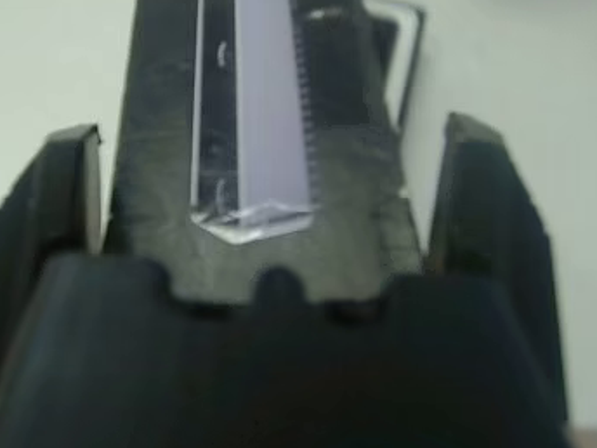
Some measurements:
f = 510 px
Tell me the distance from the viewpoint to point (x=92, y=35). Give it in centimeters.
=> The depth is 22.4cm.
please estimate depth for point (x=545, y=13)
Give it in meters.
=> About 0.275m from the camera.
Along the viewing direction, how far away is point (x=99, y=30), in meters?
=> Roughly 0.226m.
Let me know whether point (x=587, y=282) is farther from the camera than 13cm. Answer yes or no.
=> Yes
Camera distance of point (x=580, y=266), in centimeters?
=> Somewhere near 20.6cm.
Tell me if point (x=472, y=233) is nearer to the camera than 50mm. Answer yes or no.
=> No
